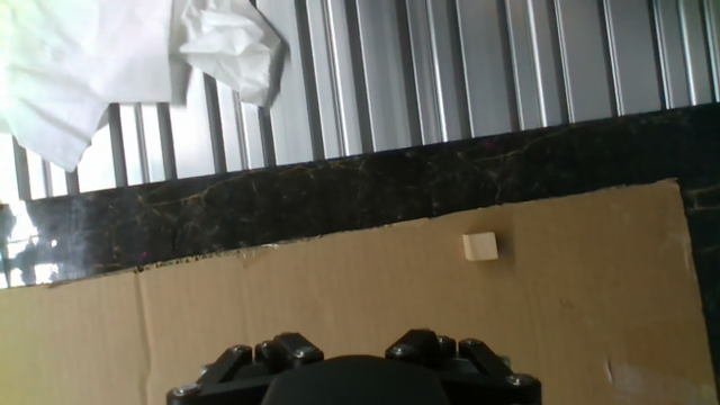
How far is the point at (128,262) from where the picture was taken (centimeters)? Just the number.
40

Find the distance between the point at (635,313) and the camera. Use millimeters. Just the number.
395

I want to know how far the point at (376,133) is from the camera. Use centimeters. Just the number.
41

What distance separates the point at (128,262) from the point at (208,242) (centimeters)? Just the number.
6

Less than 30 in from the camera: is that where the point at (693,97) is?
yes

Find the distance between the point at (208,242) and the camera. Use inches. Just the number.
16

